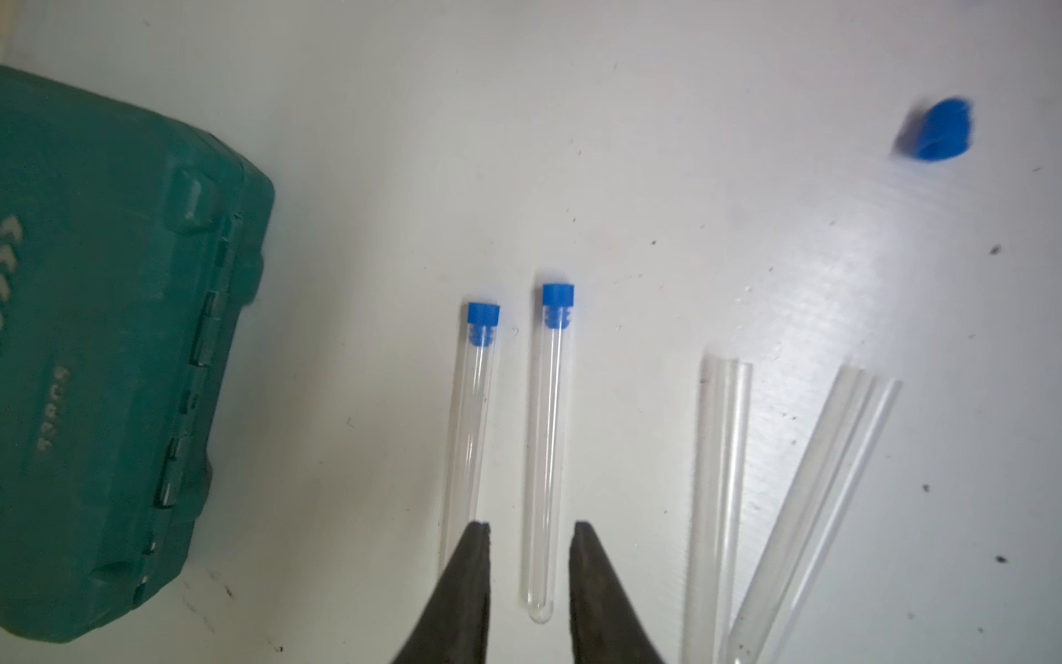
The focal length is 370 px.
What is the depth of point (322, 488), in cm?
20.9
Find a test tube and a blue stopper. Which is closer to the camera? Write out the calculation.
Test tube: pixel (558, 294), depth ≈ 18.0 cm
Blue stopper: pixel (942, 141), depth ≈ 15.8 cm
Depths: 15.8 < 18.0
Closer to the camera: blue stopper
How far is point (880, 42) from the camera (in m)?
0.17
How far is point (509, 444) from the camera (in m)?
0.19
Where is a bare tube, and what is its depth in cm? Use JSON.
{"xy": [857, 406], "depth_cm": 17.0}
